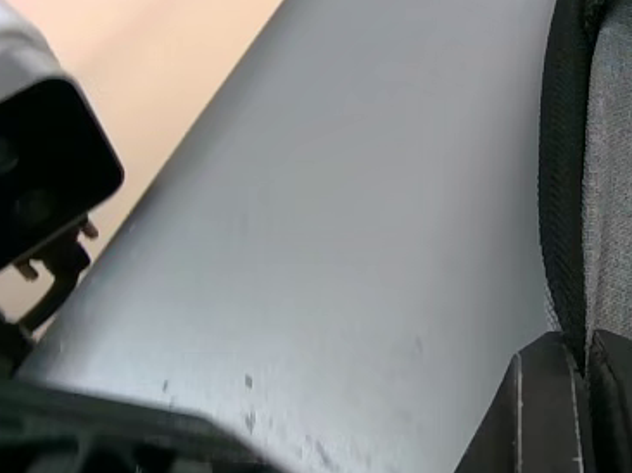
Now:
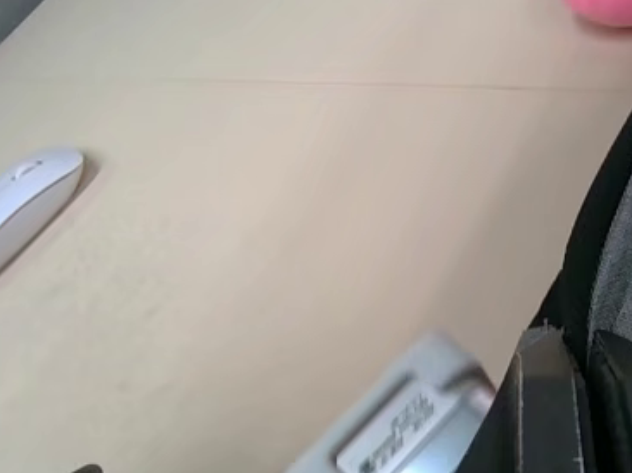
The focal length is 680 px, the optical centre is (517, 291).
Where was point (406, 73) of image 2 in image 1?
out of view
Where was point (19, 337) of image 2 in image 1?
out of view
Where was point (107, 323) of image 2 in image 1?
out of view
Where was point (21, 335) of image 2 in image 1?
out of view
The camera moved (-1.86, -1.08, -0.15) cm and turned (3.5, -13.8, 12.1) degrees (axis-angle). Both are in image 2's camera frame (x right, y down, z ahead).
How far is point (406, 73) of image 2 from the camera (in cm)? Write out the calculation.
In image 1: out of view, so can't triangulate
Depth by eye ≈ 35.9 cm
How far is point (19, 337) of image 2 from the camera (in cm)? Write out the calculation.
In image 1: out of view, so can't triangulate
Depth by eye ≈ 34.7 cm
